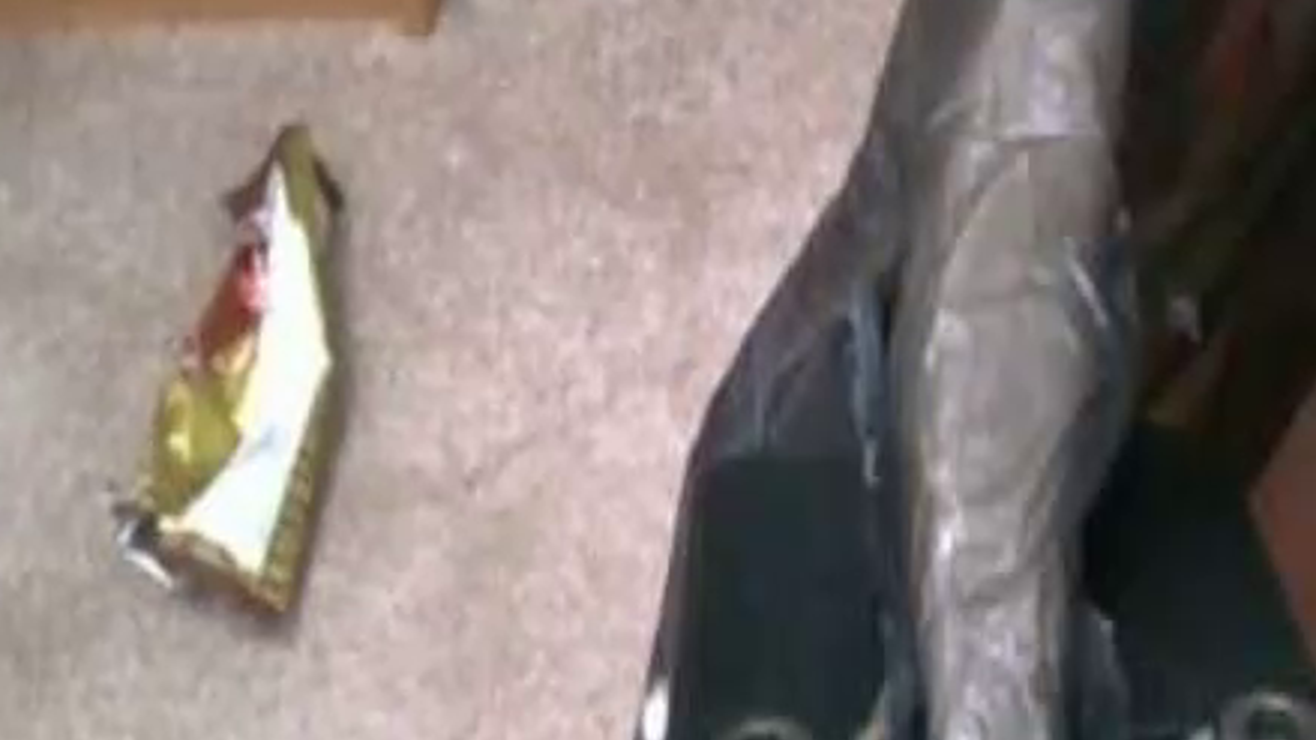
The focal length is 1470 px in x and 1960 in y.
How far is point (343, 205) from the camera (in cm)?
72.3
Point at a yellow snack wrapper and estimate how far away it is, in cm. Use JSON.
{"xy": [229, 501], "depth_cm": 59.0}
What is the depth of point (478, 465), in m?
0.634
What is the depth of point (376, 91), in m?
0.772
